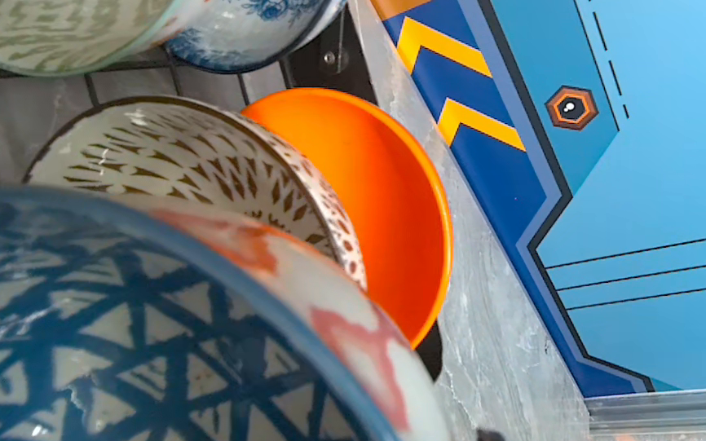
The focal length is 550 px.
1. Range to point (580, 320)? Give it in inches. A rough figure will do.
26 in
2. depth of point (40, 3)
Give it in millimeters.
196 mm
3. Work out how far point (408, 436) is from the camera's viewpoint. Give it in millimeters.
68 mm
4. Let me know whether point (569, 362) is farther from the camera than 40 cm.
yes
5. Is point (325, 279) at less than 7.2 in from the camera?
yes
